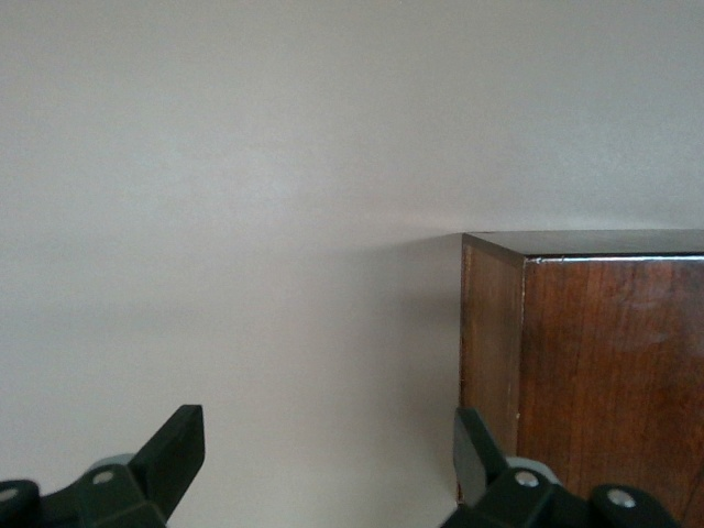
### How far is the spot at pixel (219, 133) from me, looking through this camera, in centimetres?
49.1 centimetres

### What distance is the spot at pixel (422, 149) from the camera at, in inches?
19.0 inches

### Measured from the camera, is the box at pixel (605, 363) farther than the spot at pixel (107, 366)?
no

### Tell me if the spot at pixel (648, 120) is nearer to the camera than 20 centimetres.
no

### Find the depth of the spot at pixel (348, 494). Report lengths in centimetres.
55.2 centimetres

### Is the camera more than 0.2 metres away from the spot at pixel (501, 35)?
yes

